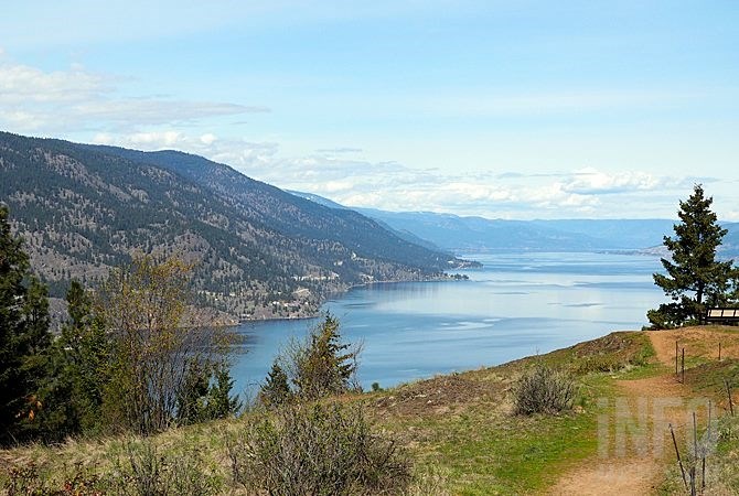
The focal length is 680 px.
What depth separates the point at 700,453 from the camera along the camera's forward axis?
1330 cm

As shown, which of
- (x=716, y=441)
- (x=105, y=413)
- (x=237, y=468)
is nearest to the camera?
(x=237, y=468)

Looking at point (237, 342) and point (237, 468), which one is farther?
point (237, 342)

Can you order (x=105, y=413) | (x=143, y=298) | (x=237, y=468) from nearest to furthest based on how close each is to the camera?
1. (x=237, y=468)
2. (x=143, y=298)
3. (x=105, y=413)

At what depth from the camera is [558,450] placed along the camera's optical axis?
14664 millimetres

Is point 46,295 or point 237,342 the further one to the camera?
point 46,295

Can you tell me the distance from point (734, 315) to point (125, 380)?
28.9m

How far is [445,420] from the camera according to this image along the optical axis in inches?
703

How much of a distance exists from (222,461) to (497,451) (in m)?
5.85

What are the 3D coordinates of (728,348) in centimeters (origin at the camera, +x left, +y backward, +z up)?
(-1401, -2648, -394)

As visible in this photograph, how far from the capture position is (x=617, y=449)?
14562mm

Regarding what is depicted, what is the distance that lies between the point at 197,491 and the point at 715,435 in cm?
1083

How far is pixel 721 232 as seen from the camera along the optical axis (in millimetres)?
42875

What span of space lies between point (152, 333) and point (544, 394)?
1284 cm

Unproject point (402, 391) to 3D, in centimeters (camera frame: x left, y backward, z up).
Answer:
(-106, -2209, -468)

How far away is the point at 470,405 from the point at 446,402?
2.55 feet

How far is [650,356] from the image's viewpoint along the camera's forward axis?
27391 mm

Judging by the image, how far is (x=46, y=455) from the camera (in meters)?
15.8

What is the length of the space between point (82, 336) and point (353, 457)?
137 feet

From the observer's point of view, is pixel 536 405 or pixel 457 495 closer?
pixel 457 495

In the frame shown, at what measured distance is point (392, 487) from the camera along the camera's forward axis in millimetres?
11359

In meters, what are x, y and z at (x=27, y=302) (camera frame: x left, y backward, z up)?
(16.07, -31.86, -2.56)

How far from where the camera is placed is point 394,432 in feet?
51.3
